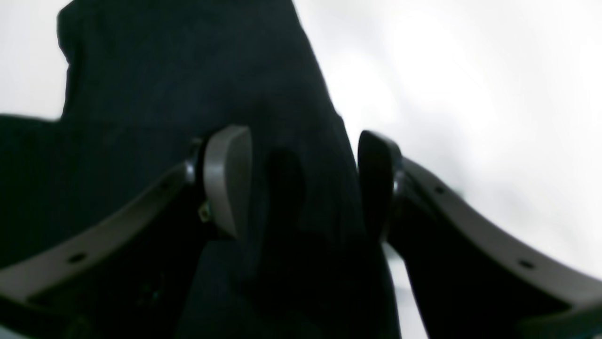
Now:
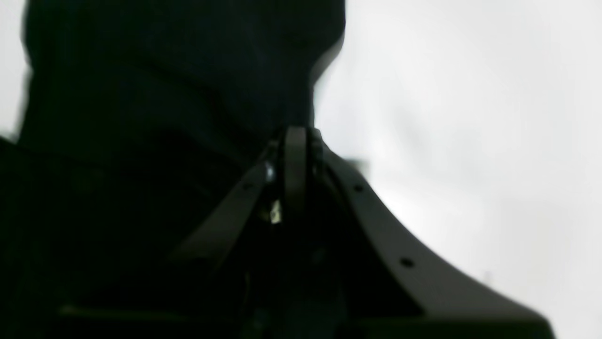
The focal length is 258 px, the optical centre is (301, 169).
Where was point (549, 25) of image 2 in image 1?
out of view
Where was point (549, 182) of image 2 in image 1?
[547, 69]
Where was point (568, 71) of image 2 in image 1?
out of view
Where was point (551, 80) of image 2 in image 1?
out of view
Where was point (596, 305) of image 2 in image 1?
out of view
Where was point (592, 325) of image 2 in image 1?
out of view
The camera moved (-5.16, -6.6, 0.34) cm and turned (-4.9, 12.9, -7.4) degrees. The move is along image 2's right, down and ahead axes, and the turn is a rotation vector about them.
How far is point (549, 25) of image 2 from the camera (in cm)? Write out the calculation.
Same point in image 1: out of view, so can't triangulate
Estimated depth: about 18.1 cm
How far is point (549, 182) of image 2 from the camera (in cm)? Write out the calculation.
Same point in image 1: (547, 69)
Lens distortion: small
With the camera's turn undone = (547, 69) rotated by (4.9, -12.9, 7.4) degrees = (469, 87)
Parallax in y = 87 - 182 = -95 px
Pixels from centre = 87 - 169 = -82 px
Depth = (focal length * move down - pixels from centre * move ahead) / parallax = (258 * (-6.6) - (-82) * 0.34) / (-95) = (-1702.8 - (-27.88)) / (-95) = -1674.92 / (-95) = 17.6 cm
